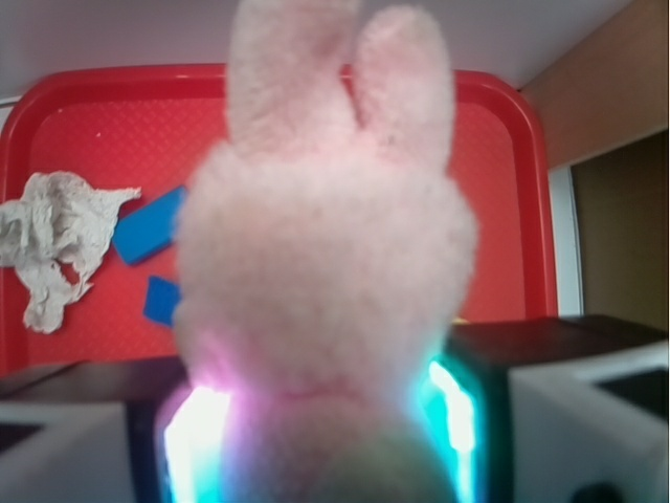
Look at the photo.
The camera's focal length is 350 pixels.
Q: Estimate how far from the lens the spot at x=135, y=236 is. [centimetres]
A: Around 23 centimeters.
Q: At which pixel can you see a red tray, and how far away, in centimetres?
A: x=503, y=210, 26 centimeters
